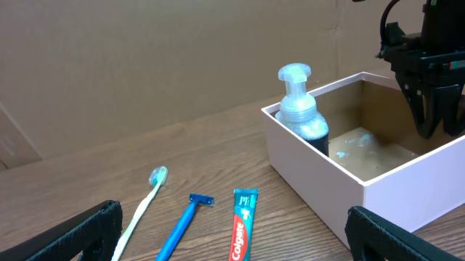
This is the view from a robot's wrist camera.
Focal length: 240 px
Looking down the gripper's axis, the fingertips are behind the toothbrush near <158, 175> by 26.8 centimetres.
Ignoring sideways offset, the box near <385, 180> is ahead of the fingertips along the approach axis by 8.0 centimetres.
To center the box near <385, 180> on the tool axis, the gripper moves 12.2 centimetres to the right and 4.5 centimetres down.
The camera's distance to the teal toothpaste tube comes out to 33.1 centimetres.
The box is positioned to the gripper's right.
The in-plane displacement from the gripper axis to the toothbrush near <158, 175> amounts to 13.2 centimetres to the left and 18.0 centimetres down.
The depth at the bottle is 26.8 centimetres.
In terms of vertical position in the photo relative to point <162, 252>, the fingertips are further up.
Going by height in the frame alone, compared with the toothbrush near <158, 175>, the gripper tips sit lower.
